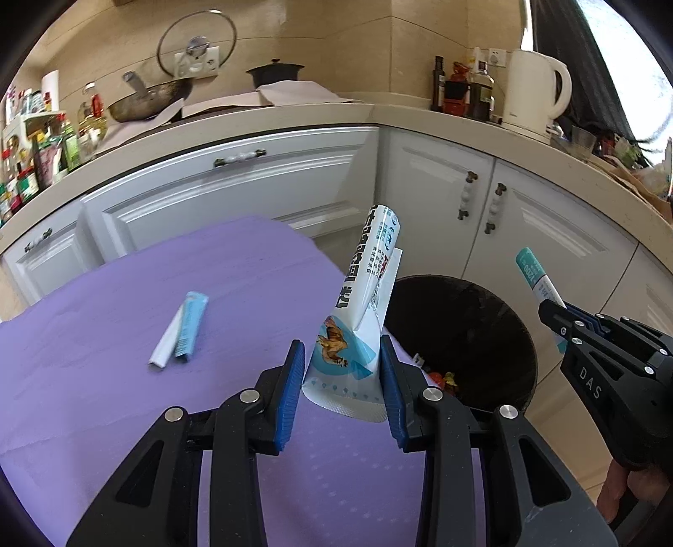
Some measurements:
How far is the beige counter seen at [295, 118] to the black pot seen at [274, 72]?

32.4 cm

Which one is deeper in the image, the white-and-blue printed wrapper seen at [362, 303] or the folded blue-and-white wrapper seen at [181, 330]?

The folded blue-and-white wrapper

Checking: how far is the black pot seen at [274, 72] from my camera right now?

61.6 cm

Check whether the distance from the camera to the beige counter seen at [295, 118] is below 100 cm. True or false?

True

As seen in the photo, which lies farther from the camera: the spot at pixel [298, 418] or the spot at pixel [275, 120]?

The spot at pixel [275, 120]

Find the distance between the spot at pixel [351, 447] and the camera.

14.5 cm

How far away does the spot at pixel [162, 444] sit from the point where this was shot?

5.1 cm

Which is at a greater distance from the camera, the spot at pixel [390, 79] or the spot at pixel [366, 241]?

The spot at pixel [390, 79]

